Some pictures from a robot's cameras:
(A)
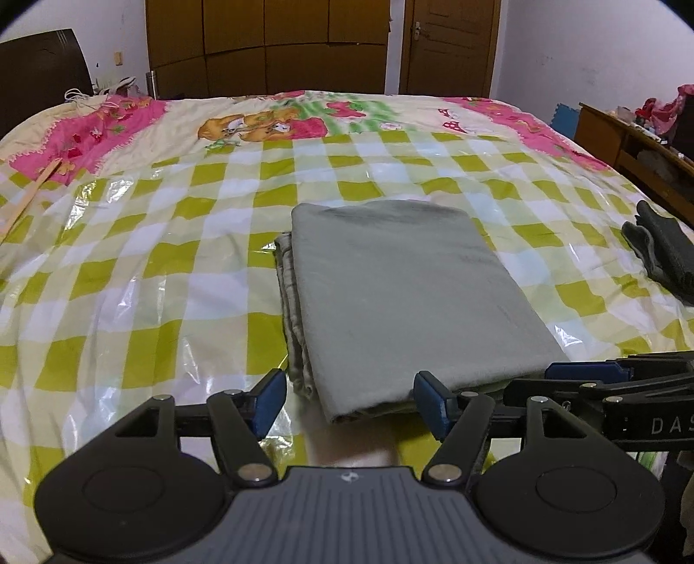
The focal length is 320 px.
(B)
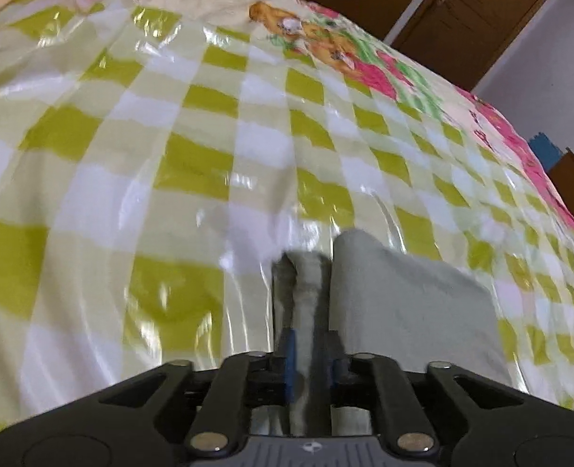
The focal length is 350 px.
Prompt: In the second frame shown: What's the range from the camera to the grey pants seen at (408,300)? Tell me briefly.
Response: Estimated at 0.222 m.

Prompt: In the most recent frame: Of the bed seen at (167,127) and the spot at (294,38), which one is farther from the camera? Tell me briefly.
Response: The spot at (294,38), it's more distant.

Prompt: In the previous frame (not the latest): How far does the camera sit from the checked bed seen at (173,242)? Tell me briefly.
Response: Looks like 0.314 m.

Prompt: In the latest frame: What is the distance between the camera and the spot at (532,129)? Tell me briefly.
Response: Estimated at 2.209 m.

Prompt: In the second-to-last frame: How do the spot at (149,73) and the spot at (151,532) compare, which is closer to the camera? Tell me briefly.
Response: The spot at (151,532) is closest.

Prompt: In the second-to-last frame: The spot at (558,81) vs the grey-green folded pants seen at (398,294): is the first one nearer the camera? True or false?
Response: False

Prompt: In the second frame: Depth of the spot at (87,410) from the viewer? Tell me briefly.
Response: The spot at (87,410) sits about 0.063 m away.

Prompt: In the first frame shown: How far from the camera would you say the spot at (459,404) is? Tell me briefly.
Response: About 0.105 m from the camera.

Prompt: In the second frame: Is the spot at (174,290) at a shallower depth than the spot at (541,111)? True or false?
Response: True

